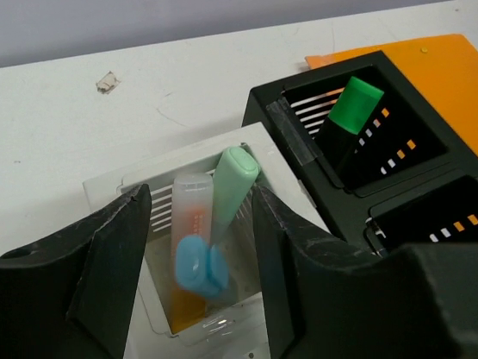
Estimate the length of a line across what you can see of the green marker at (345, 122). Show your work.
Physical span: about 2.4 cm
Endpoints: (329, 113), (360, 131)
Apparent span = sqrt((360 - 329)^2 + (131 - 113)^2) = 36 px
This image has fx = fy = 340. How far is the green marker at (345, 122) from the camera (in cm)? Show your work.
Distance = focal length * physical span / apparent span = 340 * 2.4 / 36 = 22.7 cm
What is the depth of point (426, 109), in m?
0.22
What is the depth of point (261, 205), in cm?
12.0
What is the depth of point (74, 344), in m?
0.08
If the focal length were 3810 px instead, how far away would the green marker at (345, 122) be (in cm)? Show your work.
Distance = focal length * physical span / apparent span = 3810 * 2.4 / 36 = 254.0 cm
